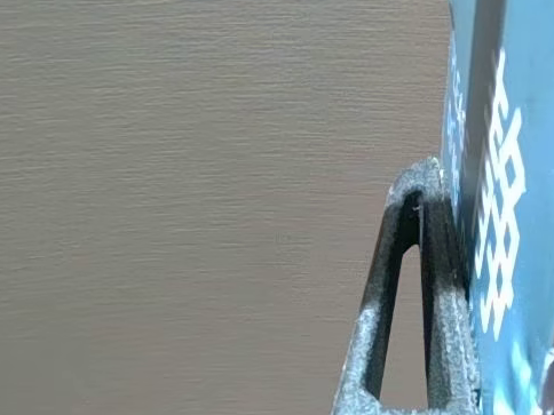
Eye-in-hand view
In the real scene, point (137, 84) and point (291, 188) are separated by 4.4 centimetres, point to point.
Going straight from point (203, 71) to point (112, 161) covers 2.9 centimetres.
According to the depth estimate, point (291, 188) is 18.2 centimetres from the camera.
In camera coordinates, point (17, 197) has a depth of 17.0 centimetres.
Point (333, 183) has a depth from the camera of 18.3 centimetres.
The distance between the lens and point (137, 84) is 16.0 centimetres.
